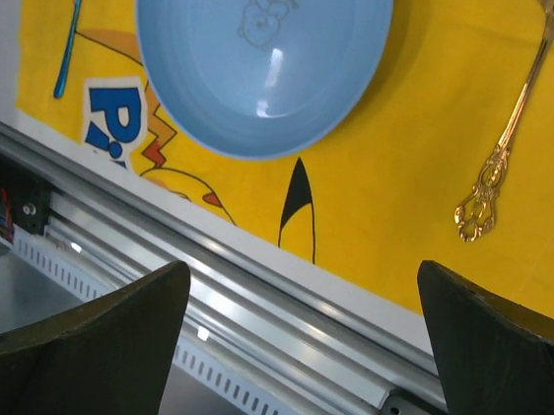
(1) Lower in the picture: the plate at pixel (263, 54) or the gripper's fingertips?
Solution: The gripper's fingertips.
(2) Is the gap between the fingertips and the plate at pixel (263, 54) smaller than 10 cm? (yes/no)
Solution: No.
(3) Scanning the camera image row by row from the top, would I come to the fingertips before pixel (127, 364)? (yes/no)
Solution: Yes.
